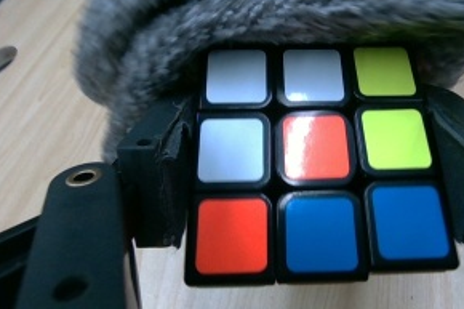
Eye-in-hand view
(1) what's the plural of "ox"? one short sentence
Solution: the plural of "ox" is "oxen".
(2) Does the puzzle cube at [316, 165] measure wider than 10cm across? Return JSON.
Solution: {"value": false}
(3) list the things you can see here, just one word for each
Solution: cube, gripper, fabric, surface
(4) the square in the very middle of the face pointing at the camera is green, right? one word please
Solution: red
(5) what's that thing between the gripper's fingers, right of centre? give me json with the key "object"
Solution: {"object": "puzzle cube"}
